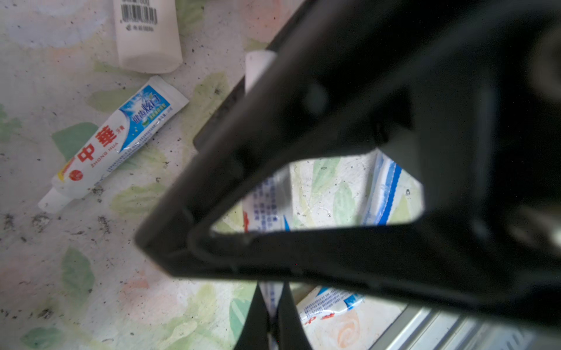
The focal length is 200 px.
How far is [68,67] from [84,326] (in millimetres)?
164

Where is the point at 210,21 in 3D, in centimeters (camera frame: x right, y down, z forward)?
(-5.0, -10.9, 15.4)

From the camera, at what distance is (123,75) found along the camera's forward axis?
14.0 centimetres

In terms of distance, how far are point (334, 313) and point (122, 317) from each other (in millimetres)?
151

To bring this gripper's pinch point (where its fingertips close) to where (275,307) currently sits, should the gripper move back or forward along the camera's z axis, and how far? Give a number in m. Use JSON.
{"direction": "back", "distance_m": 0.024}

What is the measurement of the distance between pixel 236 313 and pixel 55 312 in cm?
11.7

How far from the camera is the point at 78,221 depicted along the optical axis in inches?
5.18

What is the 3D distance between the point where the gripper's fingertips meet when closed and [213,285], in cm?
7.7

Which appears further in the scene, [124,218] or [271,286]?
[124,218]

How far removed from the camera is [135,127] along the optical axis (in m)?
0.132

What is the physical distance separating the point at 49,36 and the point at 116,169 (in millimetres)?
94

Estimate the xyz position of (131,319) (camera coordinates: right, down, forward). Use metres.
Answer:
(-0.099, 0.098, 0.137)

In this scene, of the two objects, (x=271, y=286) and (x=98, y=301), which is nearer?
(x=271, y=286)

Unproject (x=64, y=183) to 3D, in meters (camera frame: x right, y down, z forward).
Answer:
(-0.123, 0.008, 0.116)

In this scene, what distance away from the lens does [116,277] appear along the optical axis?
13.5cm

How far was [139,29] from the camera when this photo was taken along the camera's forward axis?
0.118 m

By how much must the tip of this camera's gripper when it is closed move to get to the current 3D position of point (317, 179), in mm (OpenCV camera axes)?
(37, -42, 74)

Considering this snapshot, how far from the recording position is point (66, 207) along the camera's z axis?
0.427 feet

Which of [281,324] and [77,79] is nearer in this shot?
[281,324]

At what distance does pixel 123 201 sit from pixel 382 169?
0.673 feet

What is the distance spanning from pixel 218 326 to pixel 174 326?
0.102ft

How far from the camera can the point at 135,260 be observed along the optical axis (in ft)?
0.454

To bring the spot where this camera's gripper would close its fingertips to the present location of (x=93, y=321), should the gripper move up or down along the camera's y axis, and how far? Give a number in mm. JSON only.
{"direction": "down", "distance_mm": 46}

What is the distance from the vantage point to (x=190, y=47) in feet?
0.492

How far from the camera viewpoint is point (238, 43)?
158 mm
